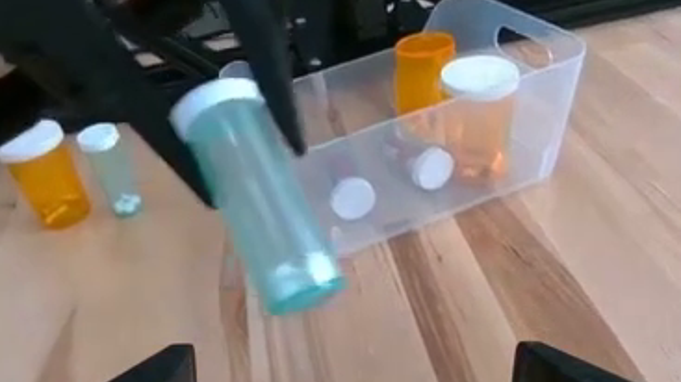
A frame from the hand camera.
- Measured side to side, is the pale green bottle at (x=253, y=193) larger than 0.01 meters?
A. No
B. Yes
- B
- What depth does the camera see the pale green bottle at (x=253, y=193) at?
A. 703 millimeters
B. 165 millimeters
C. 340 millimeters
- B
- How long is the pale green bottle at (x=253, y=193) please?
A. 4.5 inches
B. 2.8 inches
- B
